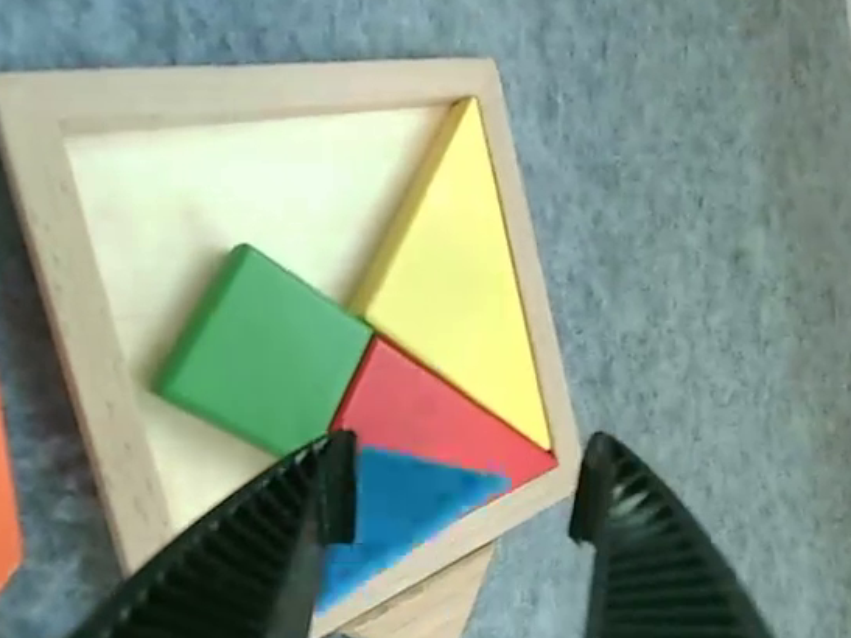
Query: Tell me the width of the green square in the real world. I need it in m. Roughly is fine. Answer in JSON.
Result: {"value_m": 0.04}
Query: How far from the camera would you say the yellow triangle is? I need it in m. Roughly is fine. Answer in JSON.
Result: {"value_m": 0.18}
